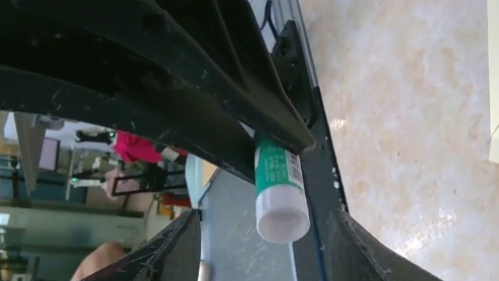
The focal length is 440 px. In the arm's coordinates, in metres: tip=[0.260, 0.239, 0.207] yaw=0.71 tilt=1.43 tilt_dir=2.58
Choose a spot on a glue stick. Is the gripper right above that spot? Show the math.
Glue stick: pixel (281, 194)
Going straight down, the gripper lands at: (306, 222)
Offset right in the picture ≈ -0.006 m
Offset up in the picture ≈ 0.011 m
Picture right, in the arm's axes = (cos(yaw), sin(yaw)) = (cos(0.71), sin(0.71)) = (0.758, 0.652)
Picture up, in the arm's axes = (-sin(yaw), cos(yaw)) = (-0.652, 0.758)
Move = offset right × picture right + offset up × picture up = -0.006 × (0.758, 0.652) + 0.011 × (-0.652, 0.758) = (-0.012, 0.004) m
Target = tip + move = (0.260, 0.239) + (-0.012, 0.004) = (0.248, 0.243) m
Distance to move = √((-0.012)² + 0.004²) = 0.013 m
Lined up (within 0.02 m)? 0.013 < 0.02, so yes
